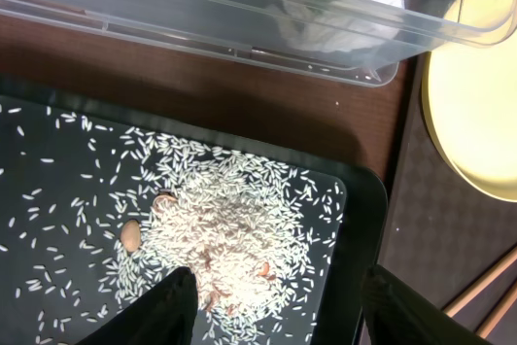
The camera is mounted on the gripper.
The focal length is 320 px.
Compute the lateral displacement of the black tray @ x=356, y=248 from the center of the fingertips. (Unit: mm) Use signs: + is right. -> 60
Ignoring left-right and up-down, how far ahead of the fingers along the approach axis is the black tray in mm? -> 115
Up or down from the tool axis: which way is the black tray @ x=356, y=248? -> down
